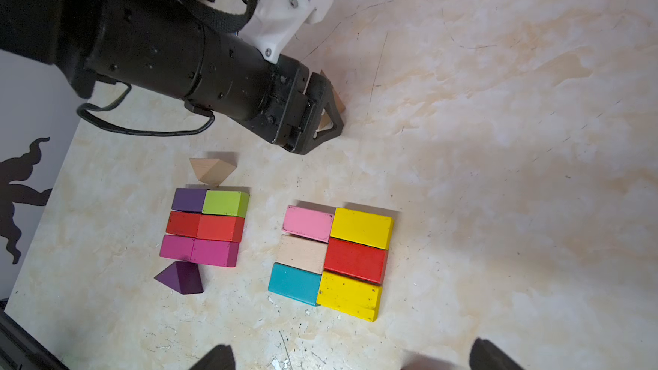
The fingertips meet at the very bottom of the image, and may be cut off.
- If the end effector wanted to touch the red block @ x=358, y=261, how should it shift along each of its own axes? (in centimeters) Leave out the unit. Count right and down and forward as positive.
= 0.6, 6.5, 14.3
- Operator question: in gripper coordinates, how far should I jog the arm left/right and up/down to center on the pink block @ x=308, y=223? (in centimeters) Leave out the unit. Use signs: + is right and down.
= -4.9, 4.7
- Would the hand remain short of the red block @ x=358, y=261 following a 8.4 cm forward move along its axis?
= yes
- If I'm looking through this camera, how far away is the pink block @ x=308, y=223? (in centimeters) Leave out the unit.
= 27.9
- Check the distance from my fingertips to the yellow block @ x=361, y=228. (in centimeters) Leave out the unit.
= 16.8
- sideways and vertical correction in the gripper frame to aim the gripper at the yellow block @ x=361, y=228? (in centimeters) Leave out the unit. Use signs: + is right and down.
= 0.9, 4.1
